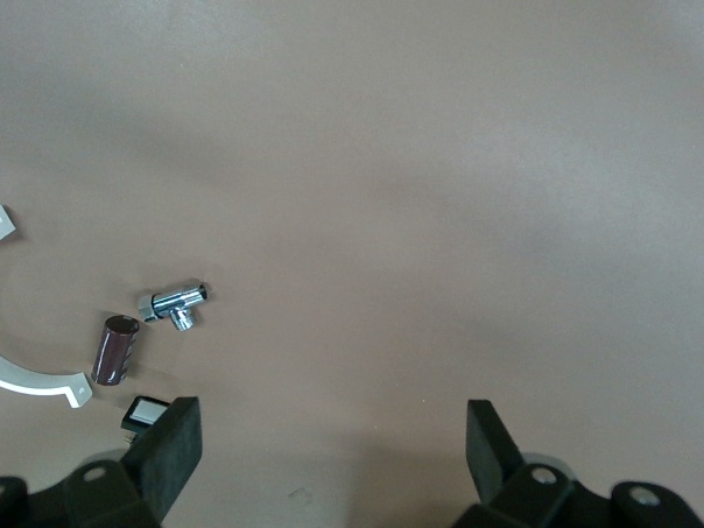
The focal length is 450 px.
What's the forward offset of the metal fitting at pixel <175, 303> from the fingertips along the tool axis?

9.5 inches

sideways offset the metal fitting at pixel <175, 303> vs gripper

6.2 inches left

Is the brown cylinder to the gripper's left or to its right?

left

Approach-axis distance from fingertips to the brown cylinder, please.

9.6 inches

